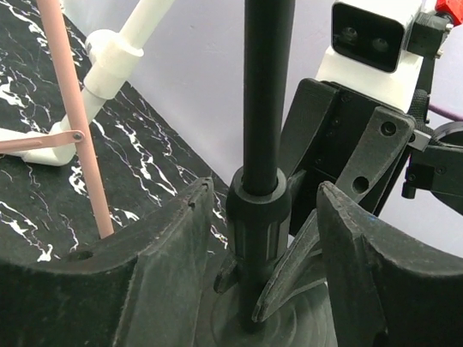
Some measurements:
Input: Which sideways direction, as seen in the image, moves the gripper away from the thin pink tripod leg at 65,70? Return JSON.
Output: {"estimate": "right"}
Input: As seen in the picture, which way should the gripper move horizontally to make room between itself and the black round-base stand at 299,326? Return JSON.
Output: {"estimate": "left"}
Input: Answer up or down. In the frame, which way is the black round-base stand at 299,326 from the black pole at 267,33? Return JSON.
Output: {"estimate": "down"}
